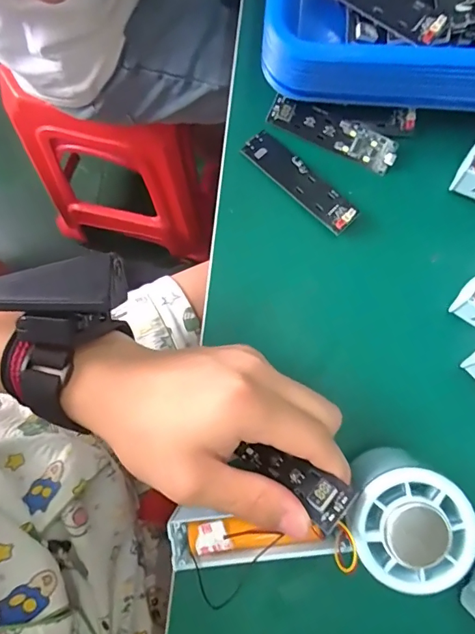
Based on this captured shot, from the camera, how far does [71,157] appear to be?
99.9 cm

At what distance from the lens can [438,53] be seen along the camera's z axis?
0.853 ft

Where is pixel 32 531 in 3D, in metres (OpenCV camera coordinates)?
(-0.166, 0.174, 0.358)

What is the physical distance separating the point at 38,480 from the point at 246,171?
315 millimetres

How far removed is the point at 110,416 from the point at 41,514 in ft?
0.69

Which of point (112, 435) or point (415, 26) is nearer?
point (112, 435)

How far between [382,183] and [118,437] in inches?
9.37

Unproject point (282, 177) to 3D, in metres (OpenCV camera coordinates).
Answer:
(0.031, -0.097, 0.304)

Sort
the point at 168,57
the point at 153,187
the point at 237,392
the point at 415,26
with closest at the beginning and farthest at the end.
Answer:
the point at 237,392 → the point at 415,26 → the point at 168,57 → the point at 153,187

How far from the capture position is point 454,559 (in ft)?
0.68

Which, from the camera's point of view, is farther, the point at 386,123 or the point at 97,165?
the point at 97,165

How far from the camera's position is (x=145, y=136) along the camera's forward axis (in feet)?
2.23

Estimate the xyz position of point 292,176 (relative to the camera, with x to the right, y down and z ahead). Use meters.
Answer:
(0.038, -0.097, 0.304)

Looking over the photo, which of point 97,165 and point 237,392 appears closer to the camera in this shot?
point 237,392

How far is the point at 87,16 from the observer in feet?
1.57

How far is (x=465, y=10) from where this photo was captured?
0.866 feet

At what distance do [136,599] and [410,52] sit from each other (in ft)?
1.61

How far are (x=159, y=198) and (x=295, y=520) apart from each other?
72.9 centimetres

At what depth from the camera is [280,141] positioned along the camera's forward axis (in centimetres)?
31.1

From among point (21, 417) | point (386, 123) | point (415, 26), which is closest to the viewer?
point (415, 26)

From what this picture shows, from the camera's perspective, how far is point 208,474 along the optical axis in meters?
0.20

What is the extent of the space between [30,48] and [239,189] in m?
0.37

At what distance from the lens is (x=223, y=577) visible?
0.23m
